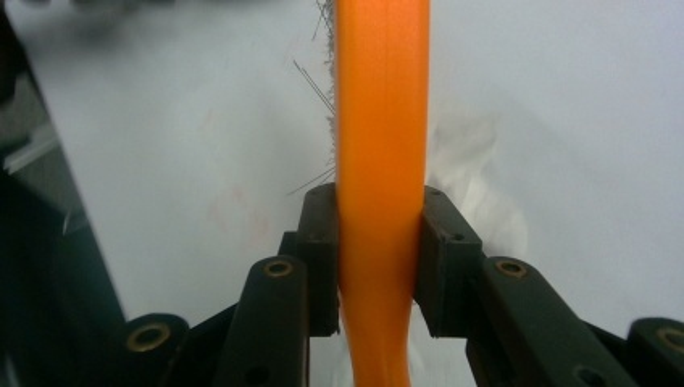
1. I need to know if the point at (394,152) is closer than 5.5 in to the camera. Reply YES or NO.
YES.
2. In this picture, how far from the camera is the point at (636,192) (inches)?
8.9 in.
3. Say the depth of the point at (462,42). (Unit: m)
0.285 m.
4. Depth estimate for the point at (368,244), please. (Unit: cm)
8.9 cm.
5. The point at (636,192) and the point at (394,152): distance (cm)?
22.8 cm.
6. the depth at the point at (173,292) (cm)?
23.9 cm.
